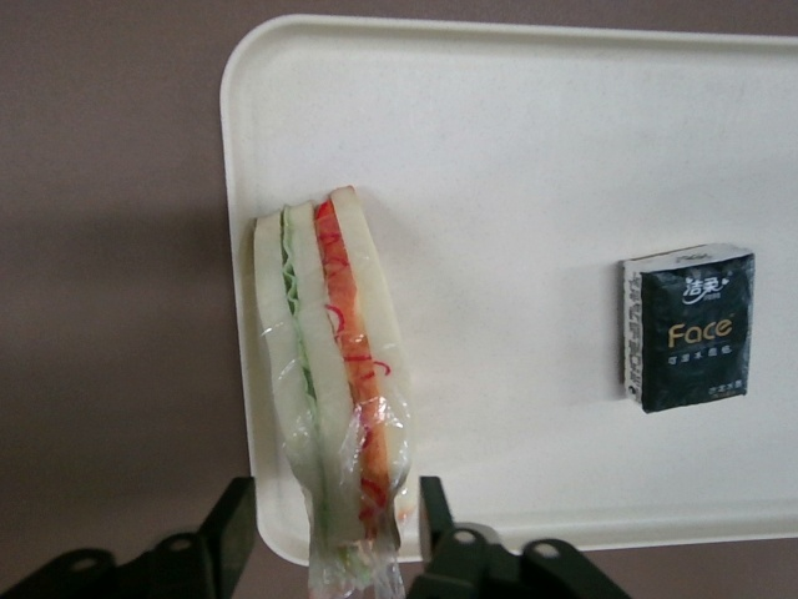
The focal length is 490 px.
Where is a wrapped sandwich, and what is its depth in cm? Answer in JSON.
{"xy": [332, 373], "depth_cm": 16.1}
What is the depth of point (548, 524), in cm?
28.1
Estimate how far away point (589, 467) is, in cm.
27.5
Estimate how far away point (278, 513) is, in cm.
25.8
